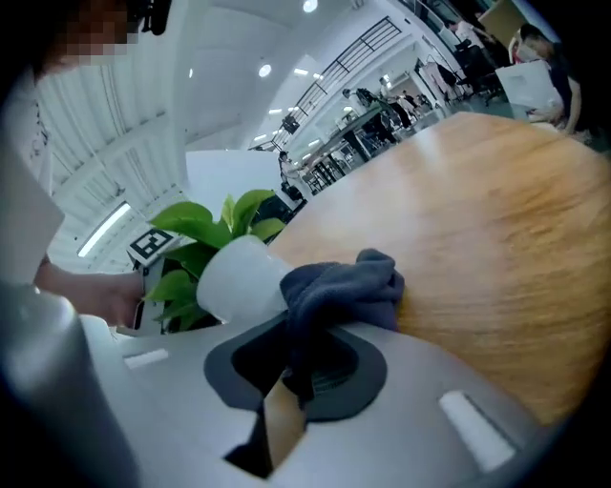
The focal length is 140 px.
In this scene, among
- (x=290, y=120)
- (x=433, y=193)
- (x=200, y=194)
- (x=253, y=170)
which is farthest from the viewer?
(x=290, y=120)

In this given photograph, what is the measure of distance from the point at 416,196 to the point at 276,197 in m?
3.88

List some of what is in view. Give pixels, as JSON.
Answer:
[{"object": "dark grey cloth", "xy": [348, 285]}]

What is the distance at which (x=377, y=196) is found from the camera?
305 mm

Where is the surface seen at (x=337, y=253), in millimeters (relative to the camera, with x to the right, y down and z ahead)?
(61, 22, 245)

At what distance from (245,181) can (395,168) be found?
437.9 cm

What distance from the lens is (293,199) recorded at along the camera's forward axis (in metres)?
4.88

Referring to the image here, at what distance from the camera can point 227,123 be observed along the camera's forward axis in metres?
5.76

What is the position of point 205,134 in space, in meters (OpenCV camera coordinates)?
(-4.810, -5.264, 5.447)

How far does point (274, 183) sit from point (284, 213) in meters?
1.61

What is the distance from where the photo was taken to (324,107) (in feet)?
15.42

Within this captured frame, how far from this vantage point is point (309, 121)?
547.0 cm

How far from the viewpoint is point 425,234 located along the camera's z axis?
0.428 feet

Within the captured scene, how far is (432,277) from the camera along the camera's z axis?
0.09 m

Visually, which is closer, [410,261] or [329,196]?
[410,261]

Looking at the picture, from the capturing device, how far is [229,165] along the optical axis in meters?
3.77

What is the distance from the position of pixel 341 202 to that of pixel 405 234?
33.6 centimetres

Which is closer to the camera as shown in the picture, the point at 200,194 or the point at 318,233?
the point at 318,233
